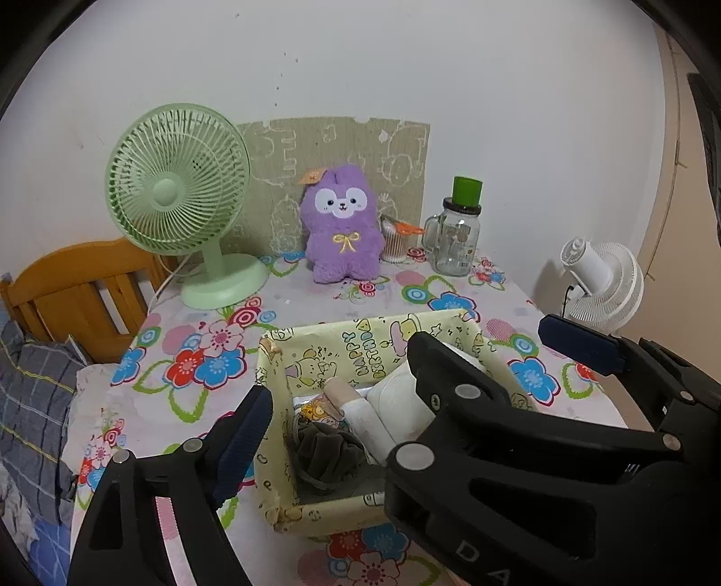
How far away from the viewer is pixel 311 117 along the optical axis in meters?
0.415

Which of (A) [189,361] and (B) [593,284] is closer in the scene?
(A) [189,361]

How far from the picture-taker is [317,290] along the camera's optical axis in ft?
1.498

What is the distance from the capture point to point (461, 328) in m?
0.258

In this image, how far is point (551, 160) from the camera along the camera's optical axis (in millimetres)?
517

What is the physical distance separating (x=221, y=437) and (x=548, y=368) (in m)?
0.396

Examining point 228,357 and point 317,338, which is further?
point 228,357

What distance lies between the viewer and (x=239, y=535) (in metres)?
0.162

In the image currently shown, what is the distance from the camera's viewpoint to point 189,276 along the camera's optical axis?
0.452m

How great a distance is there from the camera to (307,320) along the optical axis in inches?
15.49

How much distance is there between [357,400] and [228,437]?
0.529 feet

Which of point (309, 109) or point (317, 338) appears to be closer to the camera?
point (317, 338)

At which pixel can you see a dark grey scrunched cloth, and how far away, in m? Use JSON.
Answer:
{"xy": [326, 453], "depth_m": 0.181}

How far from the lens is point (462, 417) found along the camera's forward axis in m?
0.063

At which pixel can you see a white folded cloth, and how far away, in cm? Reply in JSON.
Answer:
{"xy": [396, 401], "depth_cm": 21.5}

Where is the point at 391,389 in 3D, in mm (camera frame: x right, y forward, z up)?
(23, 226, -63)

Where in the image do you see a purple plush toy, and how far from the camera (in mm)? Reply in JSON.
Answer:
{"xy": [343, 227], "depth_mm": 442}

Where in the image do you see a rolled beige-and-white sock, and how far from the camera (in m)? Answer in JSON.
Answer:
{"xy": [351, 401], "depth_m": 0.227}

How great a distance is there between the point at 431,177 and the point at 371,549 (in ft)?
2.024

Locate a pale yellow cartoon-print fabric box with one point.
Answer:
[274,388]

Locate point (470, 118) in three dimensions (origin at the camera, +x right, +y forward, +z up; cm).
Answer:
(22.7, 44.8, 41.7)

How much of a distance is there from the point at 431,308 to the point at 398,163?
307mm
